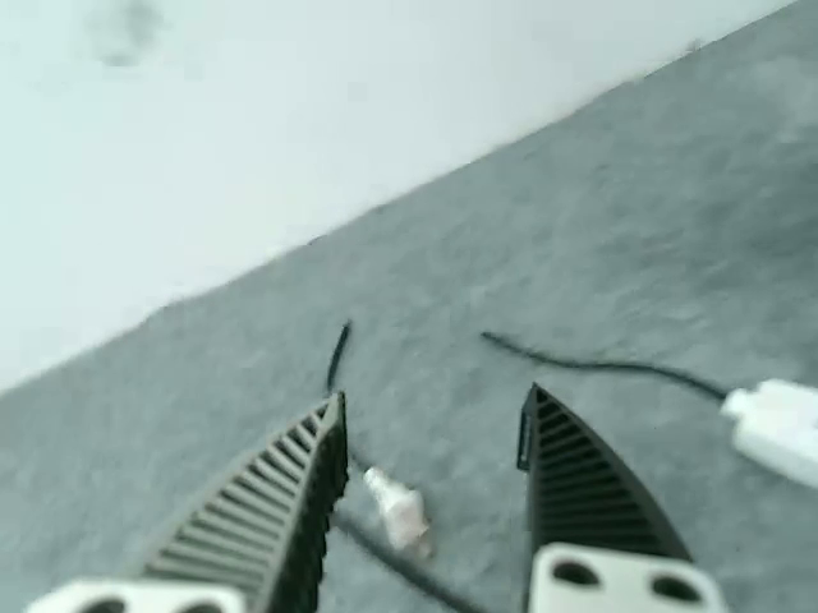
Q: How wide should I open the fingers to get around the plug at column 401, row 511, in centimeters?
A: 1.8 cm, roughly.
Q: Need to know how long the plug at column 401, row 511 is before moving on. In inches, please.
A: around 1.6 in
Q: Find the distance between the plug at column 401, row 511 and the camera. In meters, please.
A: Roughly 0.251 m.
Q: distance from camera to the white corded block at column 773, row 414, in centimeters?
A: It's roughly 22.3 cm from the lens.
